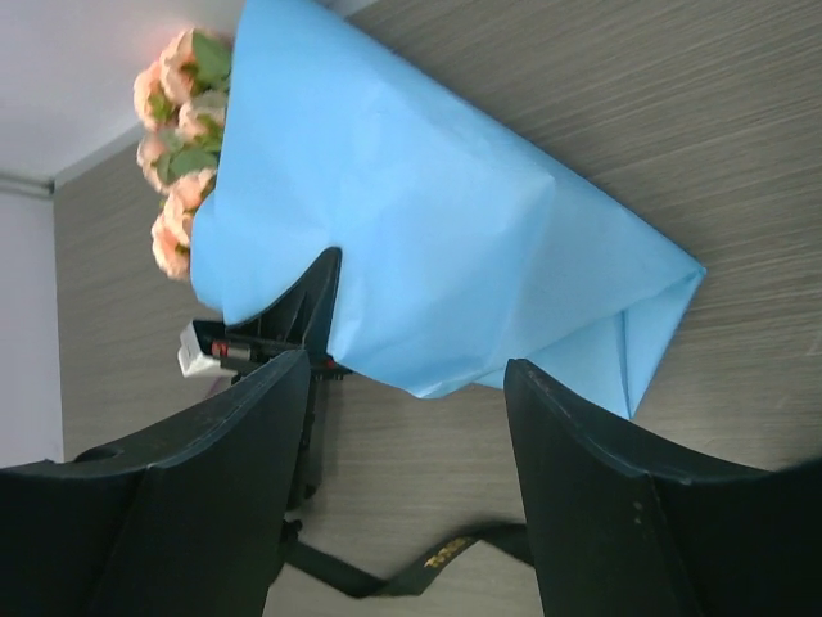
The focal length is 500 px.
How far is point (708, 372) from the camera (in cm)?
28.8
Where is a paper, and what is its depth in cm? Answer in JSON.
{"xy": [486, 257], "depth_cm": 30.2}
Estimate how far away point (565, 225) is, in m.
0.283
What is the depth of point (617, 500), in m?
0.069
